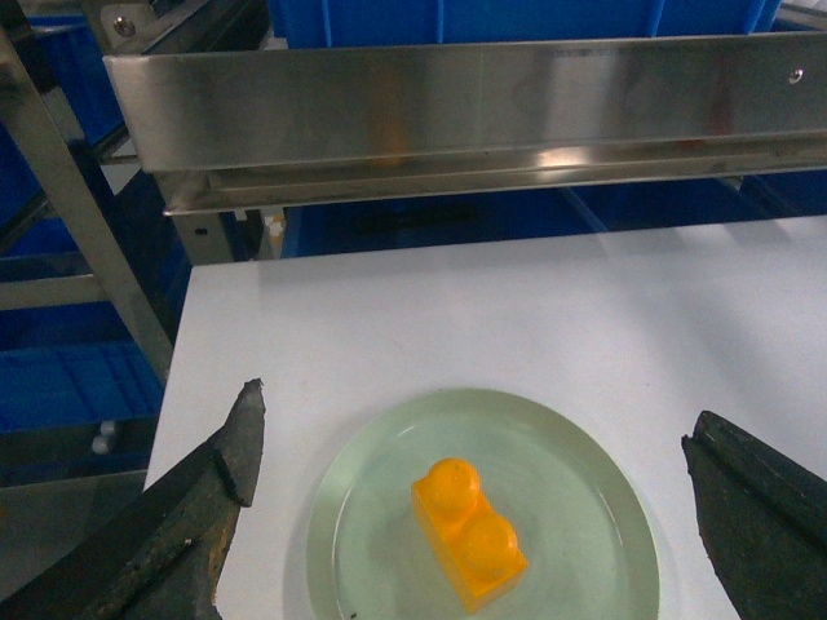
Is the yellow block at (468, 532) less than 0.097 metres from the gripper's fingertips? no
